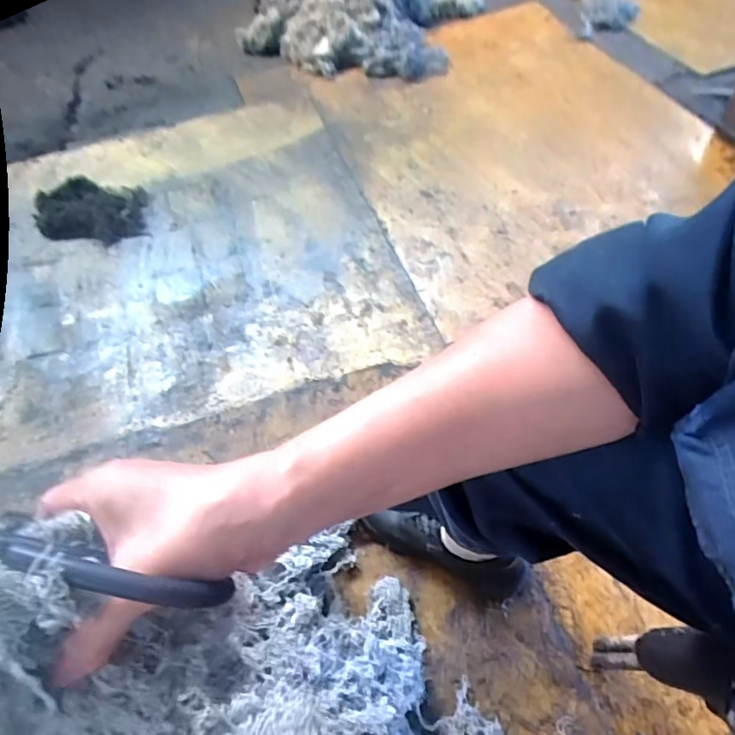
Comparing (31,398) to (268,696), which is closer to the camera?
(268,696)

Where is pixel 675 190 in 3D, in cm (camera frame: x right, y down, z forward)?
(64.0, -36.8, 109.1)

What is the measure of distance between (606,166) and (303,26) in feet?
4.145

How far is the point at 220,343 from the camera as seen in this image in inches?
40.06

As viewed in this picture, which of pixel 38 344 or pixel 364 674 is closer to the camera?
pixel 364 674

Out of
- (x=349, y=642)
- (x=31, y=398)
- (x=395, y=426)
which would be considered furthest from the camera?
(x=31, y=398)

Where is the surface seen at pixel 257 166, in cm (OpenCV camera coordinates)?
(-28.8, -52.9, 138.0)

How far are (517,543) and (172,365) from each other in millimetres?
783

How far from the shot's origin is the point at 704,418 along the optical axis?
23.8 centimetres

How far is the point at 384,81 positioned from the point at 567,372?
154.3 cm

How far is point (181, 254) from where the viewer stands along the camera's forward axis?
119.4 cm

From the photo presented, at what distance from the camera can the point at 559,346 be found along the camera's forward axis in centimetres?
26.9

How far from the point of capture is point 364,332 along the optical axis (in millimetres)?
992

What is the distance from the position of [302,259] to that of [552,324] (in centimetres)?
92.9

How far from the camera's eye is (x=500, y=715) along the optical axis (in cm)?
63.7

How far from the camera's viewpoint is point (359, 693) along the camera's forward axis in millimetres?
543

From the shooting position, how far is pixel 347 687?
541 mm

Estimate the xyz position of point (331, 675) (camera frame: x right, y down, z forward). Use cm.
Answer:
(-3.8, 31.8, 54.3)

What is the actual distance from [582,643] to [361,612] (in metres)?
0.288

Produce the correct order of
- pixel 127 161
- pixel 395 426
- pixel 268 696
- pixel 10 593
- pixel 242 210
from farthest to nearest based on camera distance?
pixel 127 161
pixel 242 210
pixel 268 696
pixel 395 426
pixel 10 593

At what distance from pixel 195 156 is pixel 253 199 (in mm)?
313

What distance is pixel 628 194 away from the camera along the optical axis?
110.6 centimetres

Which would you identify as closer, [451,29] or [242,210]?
[242,210]
